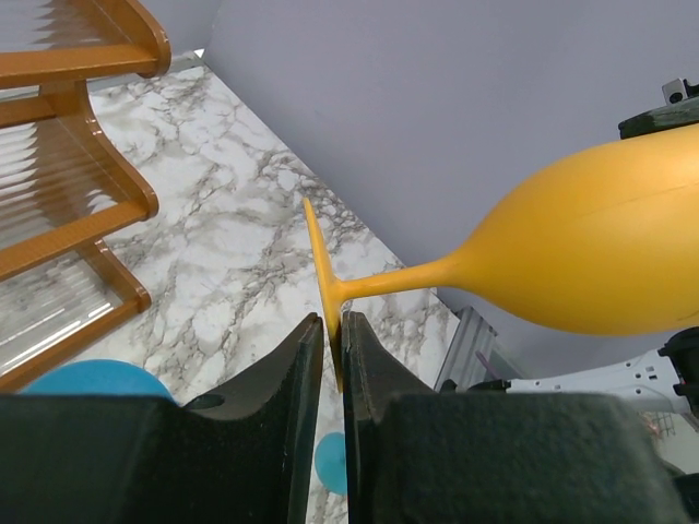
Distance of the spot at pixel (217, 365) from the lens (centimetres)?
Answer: 52.5cm
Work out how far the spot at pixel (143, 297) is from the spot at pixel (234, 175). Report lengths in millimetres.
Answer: 298mm
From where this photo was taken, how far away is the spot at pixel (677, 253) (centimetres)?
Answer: 14.1cm
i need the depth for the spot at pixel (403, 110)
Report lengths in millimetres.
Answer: 741mm
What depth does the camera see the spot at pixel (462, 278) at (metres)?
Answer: 0.166m
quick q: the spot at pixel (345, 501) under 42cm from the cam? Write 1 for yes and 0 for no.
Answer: 0
